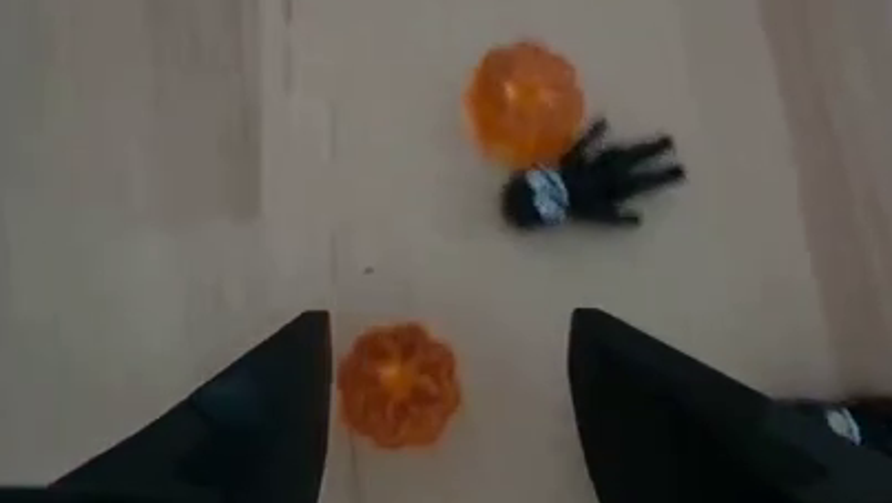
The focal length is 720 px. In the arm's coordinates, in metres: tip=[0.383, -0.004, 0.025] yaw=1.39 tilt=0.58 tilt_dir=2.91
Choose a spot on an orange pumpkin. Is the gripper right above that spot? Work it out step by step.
Orange pumpkin: at (397, 384)
Going straight down, the gripper lands at: (432, 348)
Gap right in the image ≈ -0.006 m
Gap up in the image ≈ -0.006 m
Image right, in the arm's axes = (cos(yaw), sin(yaw)) = (cos(1.39), sin(1.39)) = (0.180, 0.984)
Image up, in the arm's axes = (-sin(yaw), cos(yaw)) = (-0.984, 0.180)
Move = gap right · image right + gap up · image up = -0.006 · (0.180, 0.984) + (-0.006) · (-0.984, 0.180) = (0.005, -0.007) m
Goal = tip + move = (0.383, -0.004) + (0.005, -0.007) = (0.388, -0.011) m
Length of the move = √(0.005² + (-0.007)²) = 0.009 m
Lined up (within 0.02 m)? 0.009 < 0.02, so yes
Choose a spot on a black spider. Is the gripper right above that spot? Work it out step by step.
Black spider: at (596, 182)
Going straight down, the gripper lands at: (432, 348)
Gap right in the image ≈ 0.031 m
Gap up in the image ≈ 0.031 m
Image right, in the arm's axes = (cos(yaw), sin(yaw)) = (cos(1.39), sin(1.39)) = (0.180, 0.984)
Image up, in the arm's axes = (-sin(yaw), cos(yaw)) = (-0.984, 0.180)
Move = gap right · image right + gap up · image up = 0.031 · (0.180, 0.984) + 0.031 · (-0.984, 0.180) = (-0.025, 0.036) m
Goal = tip + move = (0.383, -0.004) + (-0.025, 0.036) = (0.358, 0.032) m
Length of the move = √((-0.025)² + 0.036²) = 0.044 m
Lined up (within 0.02 m)? 0.044 ≥ 0.02, so no
